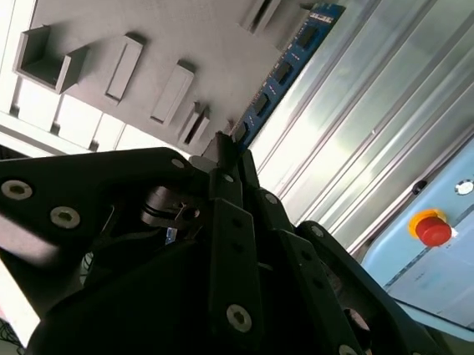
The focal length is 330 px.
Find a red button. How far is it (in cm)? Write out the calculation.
Location: (434, 231)
Edge pixels: (423, 242), (443, 221)
Span in pixels = sqrt((443 - 423)**2 + (242 - 221)**2) = 29 px
True span ~ 2.7 cm
Depth = focal length * true span / span in pixels = 330 * 2.7 / 29 = 30.7 cm
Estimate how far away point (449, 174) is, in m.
0.308
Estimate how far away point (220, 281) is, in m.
0.073
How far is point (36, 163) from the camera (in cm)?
8.4
